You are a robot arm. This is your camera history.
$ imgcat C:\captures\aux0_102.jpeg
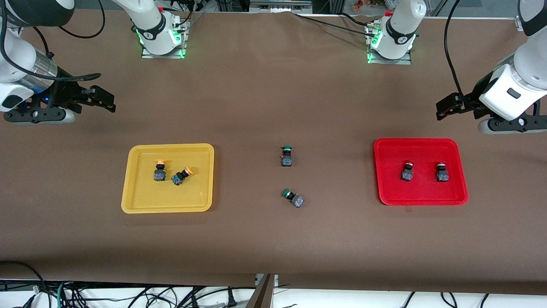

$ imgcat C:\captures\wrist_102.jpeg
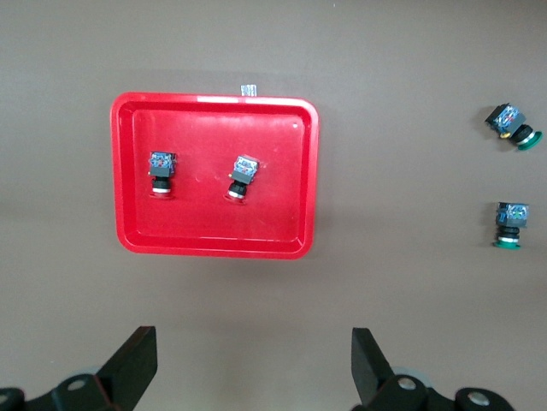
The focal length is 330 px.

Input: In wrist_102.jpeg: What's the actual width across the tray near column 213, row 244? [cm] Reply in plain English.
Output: Side to side, the width of the tray near column 213, row 244 is about 33.3 centimeters.
